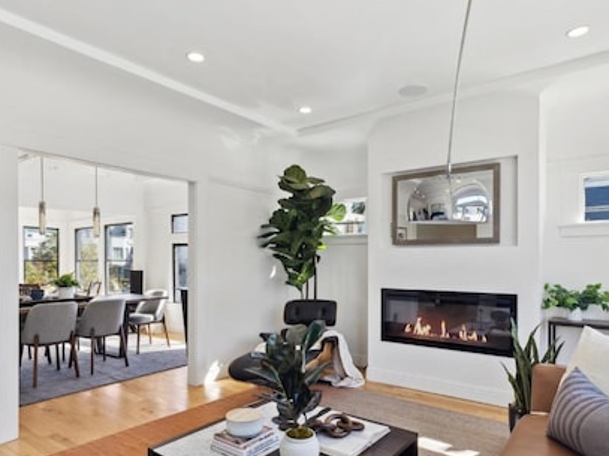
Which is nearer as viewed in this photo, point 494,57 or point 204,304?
point 494,57

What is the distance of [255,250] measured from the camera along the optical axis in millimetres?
5095

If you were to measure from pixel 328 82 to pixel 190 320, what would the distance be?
273 cm

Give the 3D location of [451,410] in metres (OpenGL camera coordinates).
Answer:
(1.26, -1.57, -3.50)

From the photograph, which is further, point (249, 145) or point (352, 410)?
point (249, 145)

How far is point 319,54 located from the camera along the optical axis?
3.18 meters

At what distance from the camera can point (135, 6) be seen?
2.59 m

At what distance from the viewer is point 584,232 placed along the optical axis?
3789 mm

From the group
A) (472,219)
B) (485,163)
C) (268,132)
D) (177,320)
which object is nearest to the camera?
(472,219)

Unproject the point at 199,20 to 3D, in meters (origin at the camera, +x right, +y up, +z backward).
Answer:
(-0.66, 1.30, -2.74)

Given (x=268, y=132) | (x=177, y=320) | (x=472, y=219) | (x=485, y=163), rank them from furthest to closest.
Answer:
(x=177, y=320)
(x=268, y=132)
(x=485, y=163)
(x=472, y=219)

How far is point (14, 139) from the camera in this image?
309cm

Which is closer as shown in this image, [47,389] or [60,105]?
[60,105]

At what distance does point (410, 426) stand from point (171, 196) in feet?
18.7

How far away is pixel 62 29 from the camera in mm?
2804

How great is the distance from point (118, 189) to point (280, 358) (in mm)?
6876

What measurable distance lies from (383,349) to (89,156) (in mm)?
3326

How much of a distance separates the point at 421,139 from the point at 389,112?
412 millimetres

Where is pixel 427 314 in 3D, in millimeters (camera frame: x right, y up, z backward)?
(1236, -885, -4183)

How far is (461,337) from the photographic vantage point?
3956 mm

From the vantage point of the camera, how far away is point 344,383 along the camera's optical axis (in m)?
4.19

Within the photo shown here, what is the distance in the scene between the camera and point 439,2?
2545 mm

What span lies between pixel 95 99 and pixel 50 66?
1.51 feet
